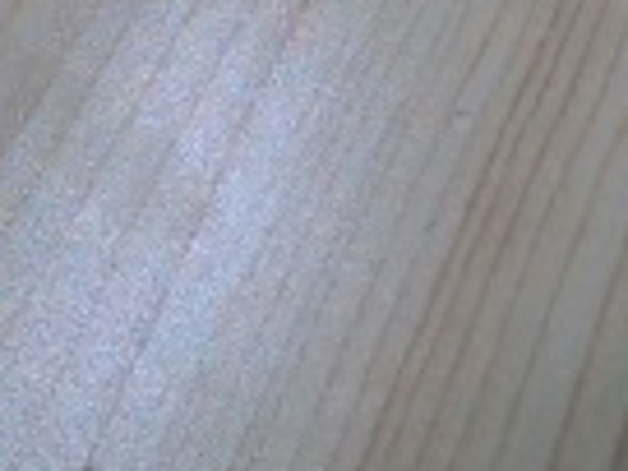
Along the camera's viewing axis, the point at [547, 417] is 9.9 centimeters out.
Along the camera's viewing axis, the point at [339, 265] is 10.5 centimeters out.
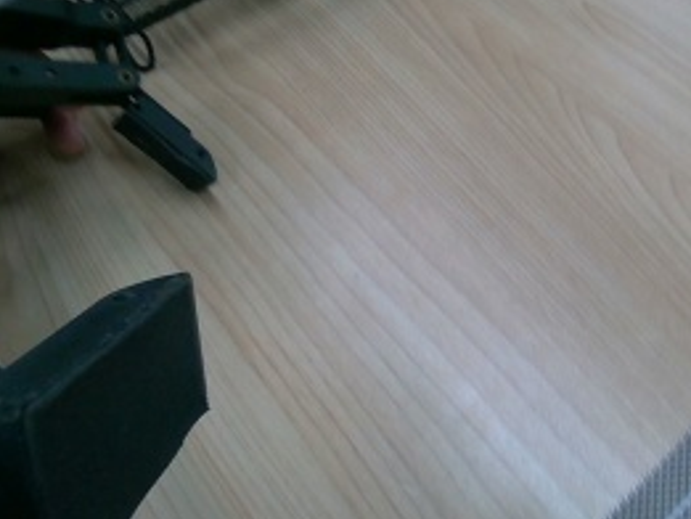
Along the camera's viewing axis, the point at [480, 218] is 22.2 centimeters out.
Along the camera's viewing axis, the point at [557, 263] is 20.7 centimeters out.
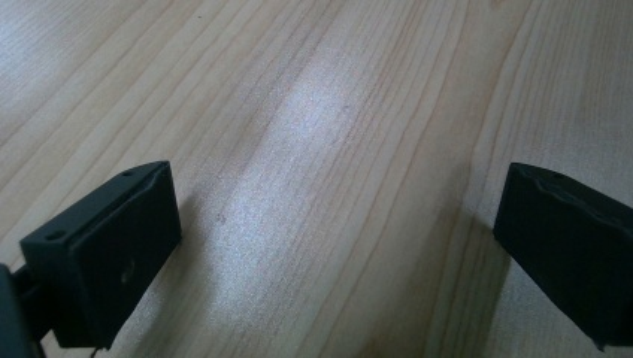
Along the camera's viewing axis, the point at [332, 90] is 11.6 centimeters out.
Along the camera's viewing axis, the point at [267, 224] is 9.7 centimeters out.
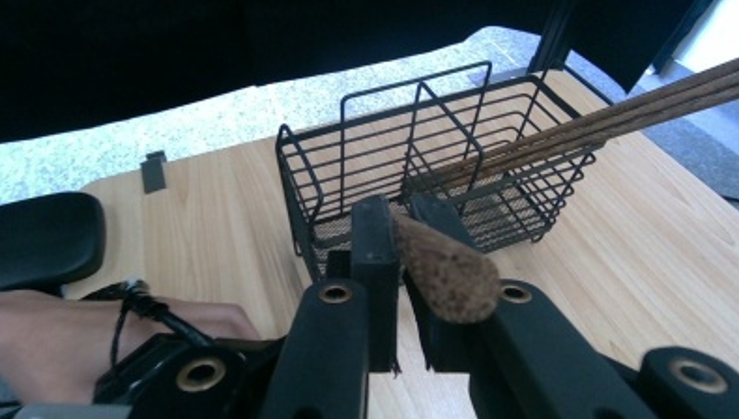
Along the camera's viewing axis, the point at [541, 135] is 27.6 centimeters out.
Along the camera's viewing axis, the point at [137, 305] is 20.6 centimeters out.
